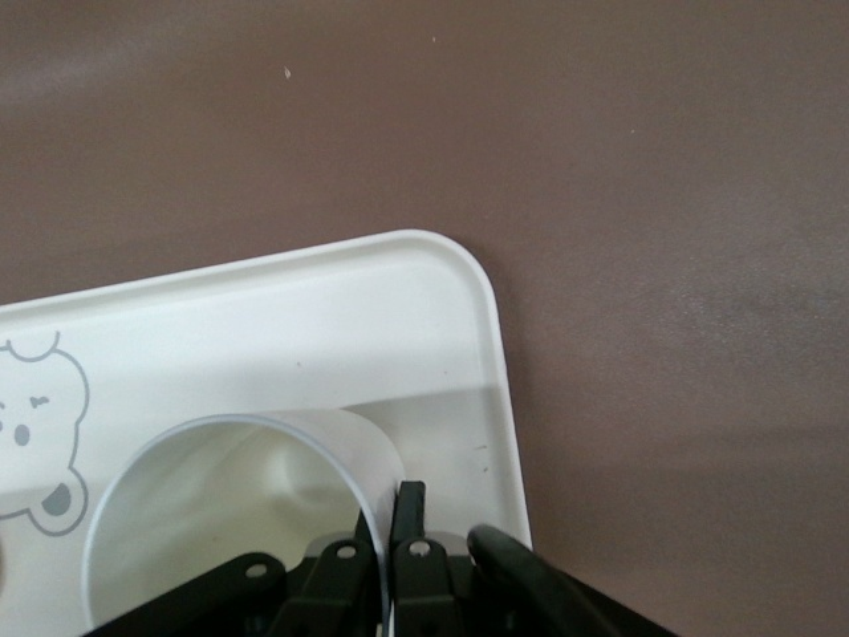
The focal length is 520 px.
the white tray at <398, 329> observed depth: 20.3 cm
